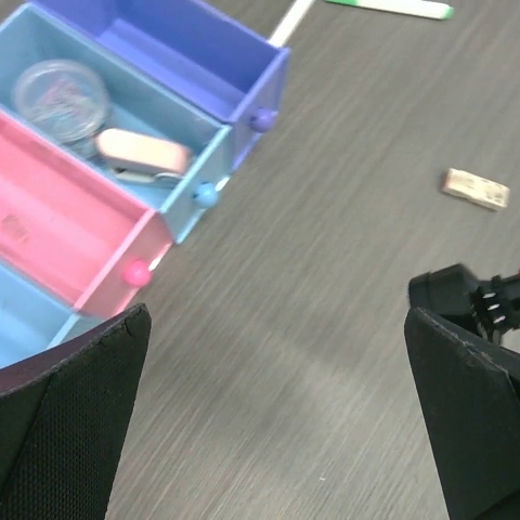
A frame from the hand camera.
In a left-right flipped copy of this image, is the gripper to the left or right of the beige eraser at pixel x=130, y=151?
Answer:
left
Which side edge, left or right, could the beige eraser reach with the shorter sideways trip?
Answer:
left
